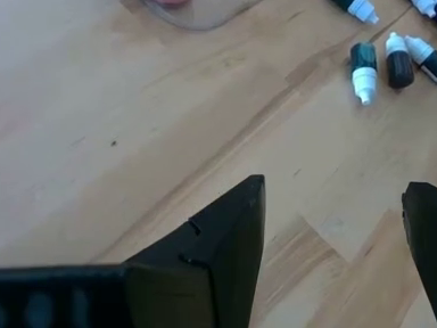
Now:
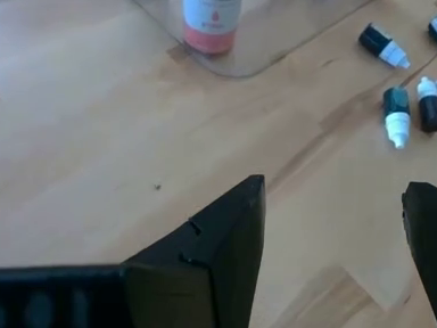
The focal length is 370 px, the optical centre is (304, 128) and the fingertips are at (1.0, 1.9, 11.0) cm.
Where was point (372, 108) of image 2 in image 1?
[340, 64]
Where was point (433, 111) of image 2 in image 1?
[400, 66]
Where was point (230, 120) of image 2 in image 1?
[190, 74]
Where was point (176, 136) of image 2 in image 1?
[133, 90]
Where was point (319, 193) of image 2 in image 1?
[284, 148]
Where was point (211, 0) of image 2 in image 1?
out of view
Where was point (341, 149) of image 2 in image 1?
[307, 104]
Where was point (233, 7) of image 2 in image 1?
out of view
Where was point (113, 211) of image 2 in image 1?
[65, 168]
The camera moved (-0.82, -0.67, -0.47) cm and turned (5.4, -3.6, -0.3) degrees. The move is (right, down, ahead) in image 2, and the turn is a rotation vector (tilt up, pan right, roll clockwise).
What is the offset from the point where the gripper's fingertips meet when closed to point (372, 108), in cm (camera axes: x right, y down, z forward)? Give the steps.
In image 1: (340, 64)
Lens distortion: small
With the camera's turn undone = (340, 64) rotated by (-5.4, 3.6, 0.3) degrees = (363, 99)
Disparity in x = 363 - 372 = -9 px, too small to triangulate
Depth by eye: about 28.5 cm
Right of the camera = (x - centre x) * depth / focal length = (372 - 304) * 28.5 / 370 = 5.2 cm
Down from the camera = (y - centre y) * depth / focal length = (108 - 128) * 28.5 / 370 = -1.5 cm
From the fingertips = (right, down, depth) - fingertips = (5.2, -1.5, 28.5) - (1.0, 1.9, 11.0) = (4.2, -3.4, 17.5) cm
Between the fingers? no
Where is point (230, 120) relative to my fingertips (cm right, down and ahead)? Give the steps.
In image 1: (190, 74)
Lens distortion: small
With the camera's turn undone = (190, 74) rotated by (-5.4, 3.6, 0.3) degrees = (216, 109)
Disparity in x = 216 - 230 = -14 px
Pixels from centre = 216 - 304 = -88 px
Depth = (focal length * move right - pixels from centre * move ahead) / disparity = (370 * (-0.82) - (-88) * (-0.47)) / (-14) = (-303.4 - 41.36) / (-14) = -344.76 / (-14) = 24.6 cm
Right of the camera = (x - centre x) * depth / focal length = (230 - 304) * 24.6 / 370 = -4.9 cm
Down from the camera = (y - centre y) * depth / focal length = (120 - 128) * 24.6 / 370 = -0.5 cm
From the fingertips = (right, down, depth) - fingertips = (-4.9, -0.5, 24.6) - (1.0, 1.9, 11.0) = (-5.9, -2.4, 13.6) cm
Between the fingers? no
